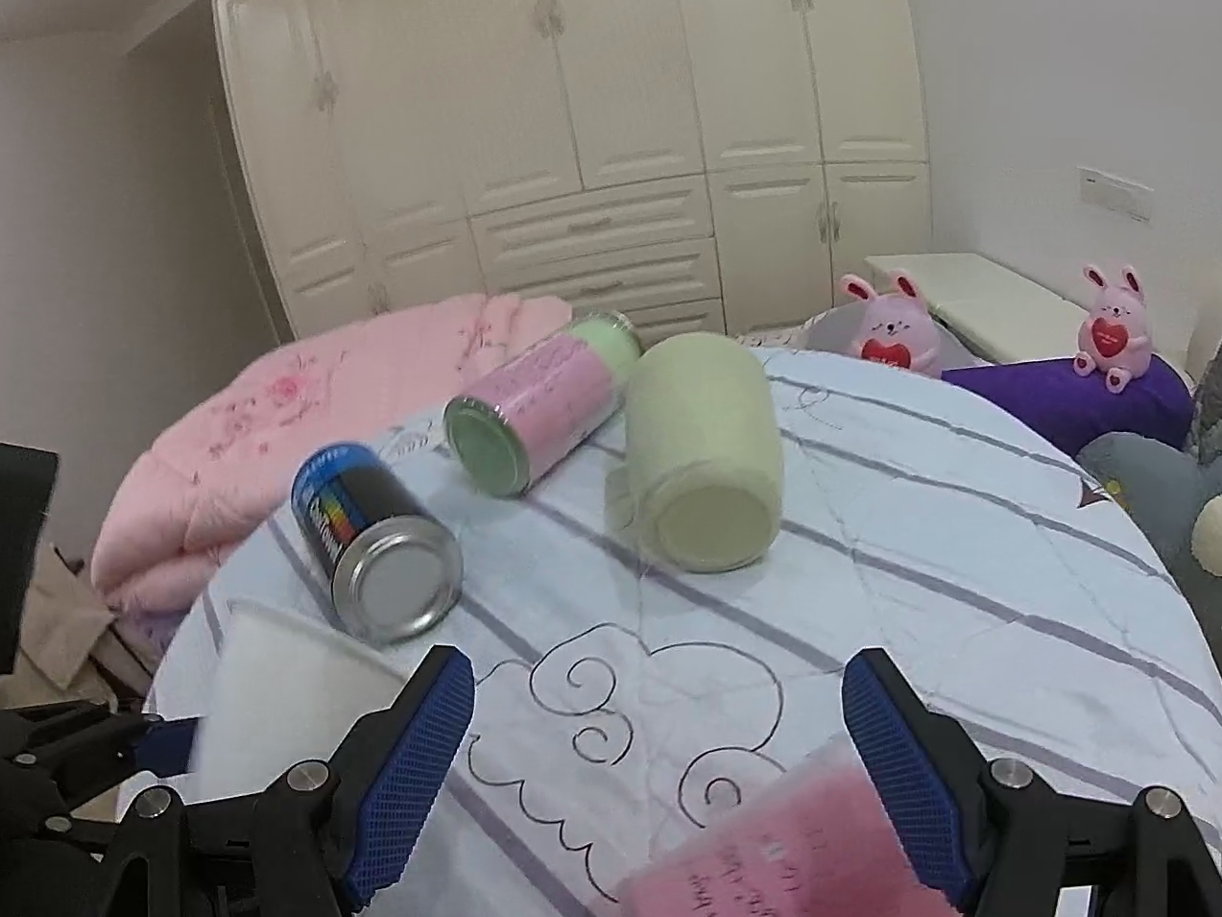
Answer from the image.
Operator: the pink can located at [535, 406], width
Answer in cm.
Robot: 6.3 cm
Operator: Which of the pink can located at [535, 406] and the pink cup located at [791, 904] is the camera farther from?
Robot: the pink can
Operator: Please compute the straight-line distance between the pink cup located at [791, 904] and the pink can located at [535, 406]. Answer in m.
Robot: 0.272 m
